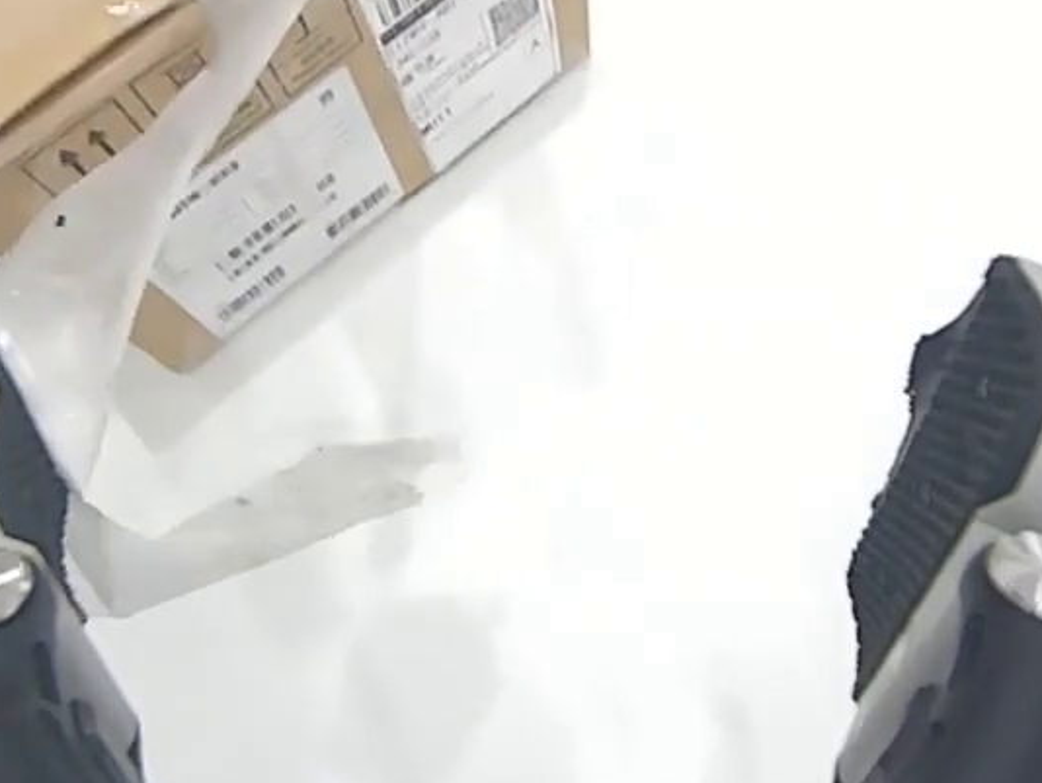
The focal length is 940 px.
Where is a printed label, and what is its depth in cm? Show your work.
Position in the image: (303, 188)
Edge pixels: (161, 288), (375, 131)
Span in pixels = sqrt((375 - 161)**2 + (288 - 131)**2) = 265 px
Real span ~ 10.1 cm
Depth = focal length * real span / span in pixels = 940 * 10.1 / 265 = 35.8 cm
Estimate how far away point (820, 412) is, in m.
0.35
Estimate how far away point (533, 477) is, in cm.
36.2
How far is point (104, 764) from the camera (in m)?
0.07
